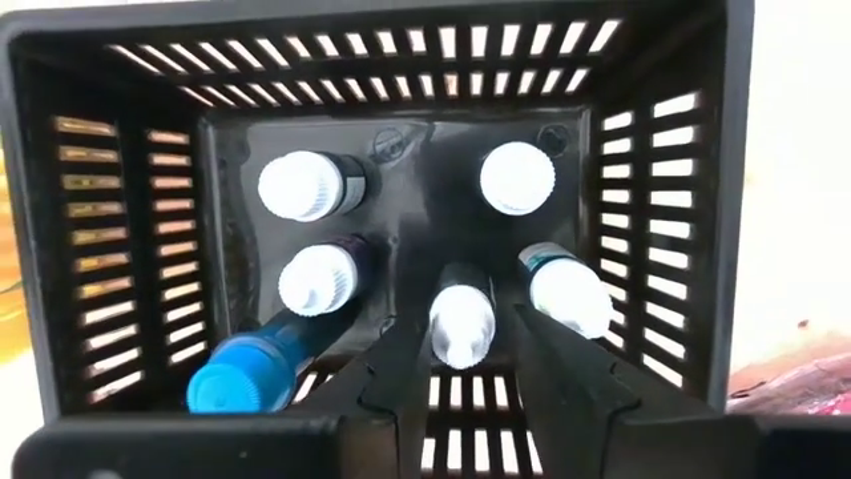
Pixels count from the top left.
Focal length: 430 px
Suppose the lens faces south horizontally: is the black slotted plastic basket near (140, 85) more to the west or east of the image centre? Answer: East
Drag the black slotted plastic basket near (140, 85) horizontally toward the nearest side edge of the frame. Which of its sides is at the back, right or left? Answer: Right
